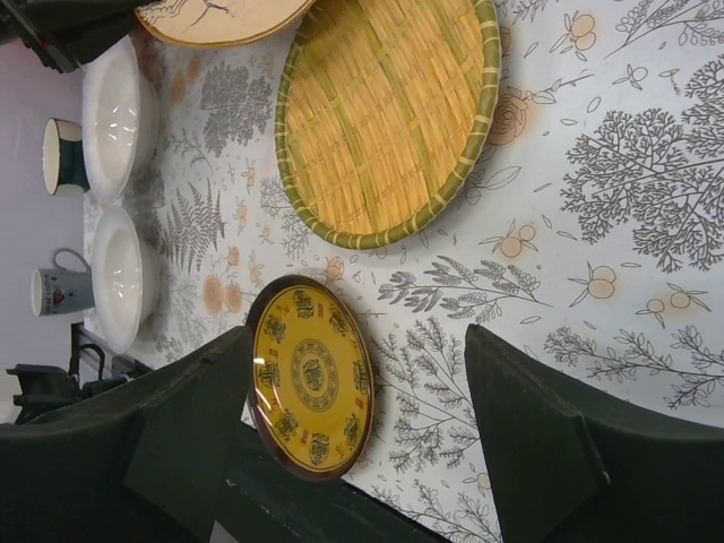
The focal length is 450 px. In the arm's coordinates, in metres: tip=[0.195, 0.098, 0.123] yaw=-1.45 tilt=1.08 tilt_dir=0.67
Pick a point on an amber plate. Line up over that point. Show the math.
Amber plate: at (312, 395)
Where the gripper would land: (512, 310)
Gap right in the image: about -0.156 m
Gap up in the image: about -0.075 m
Image right, in the arm's axes = (cos(yaw), sin(yaw)) = (cos(-1.45), sin(-1.45)) = (0.121, -0.993)
Image up, in the arm's axes = (-sin(yaw), cos(yaw)) = (0.993, 0.121)
Move = gap right * image right + gap up * image up = -0.156 * (0.121, -0.993) + (-0.075) * (0.993, 0.121) = (-0.093, 0.146) m
New position = tip + move = (0.195, 0.098) + (-0.093, 0.146) = (0.102, 0.244) m
Length of the move = sqrt((-0.093)^2 + 0.146^2) = 0.173 m
Lined up before the move (within 0.02 m)? 0.173 >= 0.02, so no
